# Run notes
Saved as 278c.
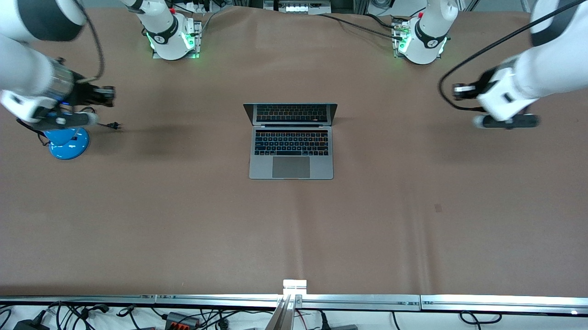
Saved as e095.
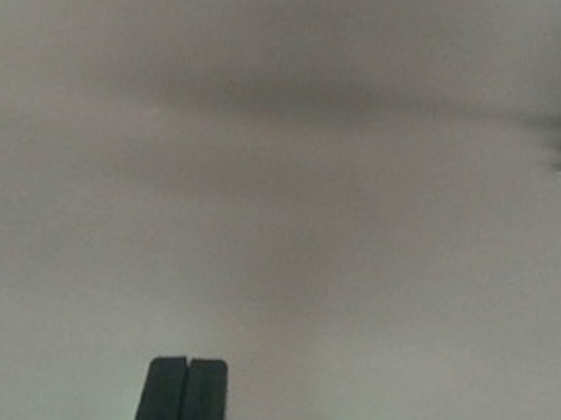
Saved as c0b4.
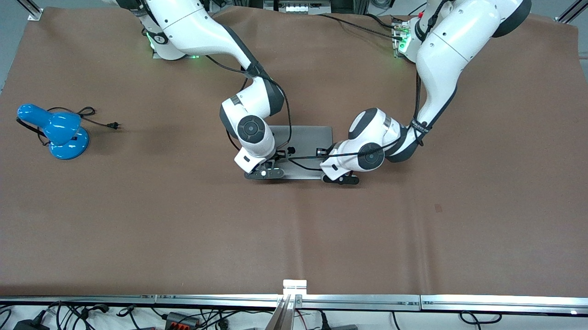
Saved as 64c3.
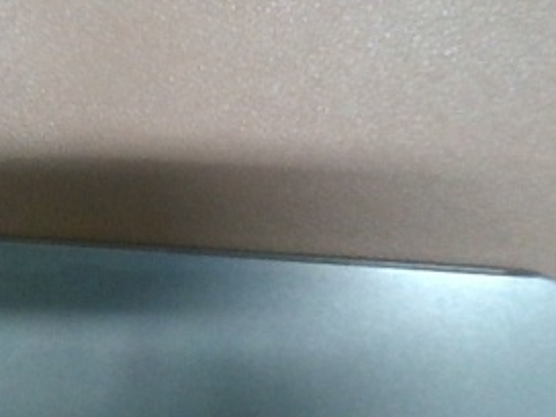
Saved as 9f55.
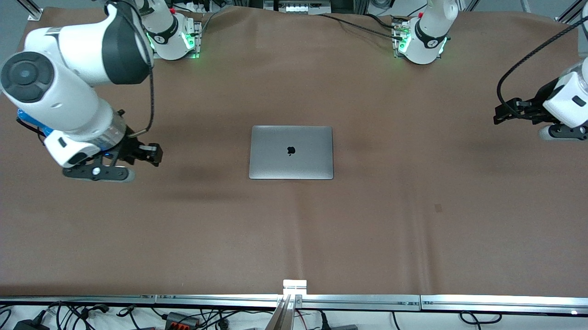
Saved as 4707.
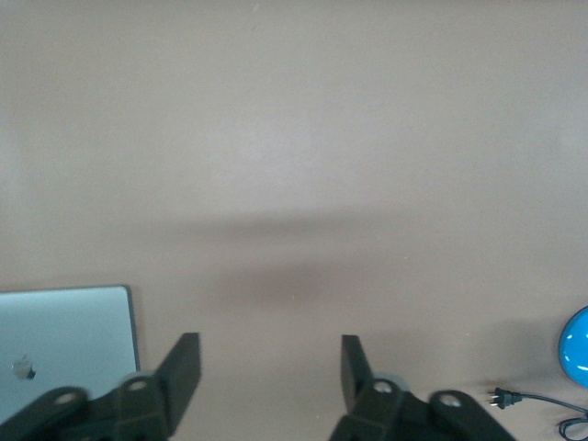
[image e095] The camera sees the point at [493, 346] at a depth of 60.2 centimetres.
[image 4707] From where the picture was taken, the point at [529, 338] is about 53.2 centimetres away.
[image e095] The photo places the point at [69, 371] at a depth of 62.3 centimetres.
